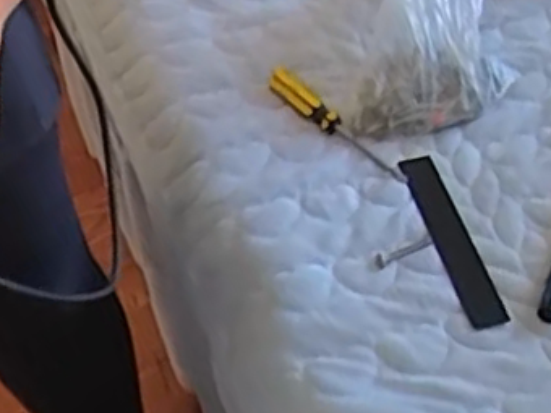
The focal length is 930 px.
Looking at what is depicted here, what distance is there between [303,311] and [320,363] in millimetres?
35

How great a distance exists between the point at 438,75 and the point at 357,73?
0.071 m

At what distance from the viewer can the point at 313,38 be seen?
2.408 feet

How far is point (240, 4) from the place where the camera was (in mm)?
781

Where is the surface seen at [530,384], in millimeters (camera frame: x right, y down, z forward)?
(141, 99, 505)

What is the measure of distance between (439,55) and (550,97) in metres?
0.090

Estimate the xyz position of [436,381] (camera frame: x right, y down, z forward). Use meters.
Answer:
(0.090, 0.098, 0.517)

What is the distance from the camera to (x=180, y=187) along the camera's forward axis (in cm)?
66.5

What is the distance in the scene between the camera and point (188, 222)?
0.638m

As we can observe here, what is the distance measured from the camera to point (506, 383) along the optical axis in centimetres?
50.7

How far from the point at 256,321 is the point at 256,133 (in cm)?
16.2

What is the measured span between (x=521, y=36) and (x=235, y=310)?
348 millimetres

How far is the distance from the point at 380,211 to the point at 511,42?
0.710 feet

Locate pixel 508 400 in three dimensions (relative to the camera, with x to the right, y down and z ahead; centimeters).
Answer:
(12.8, 10.7, 50.1)

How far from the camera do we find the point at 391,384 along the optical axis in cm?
51.9

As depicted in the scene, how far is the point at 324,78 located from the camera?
2.299 feet

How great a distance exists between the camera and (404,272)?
0.570 metres

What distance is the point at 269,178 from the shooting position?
2.103 ft
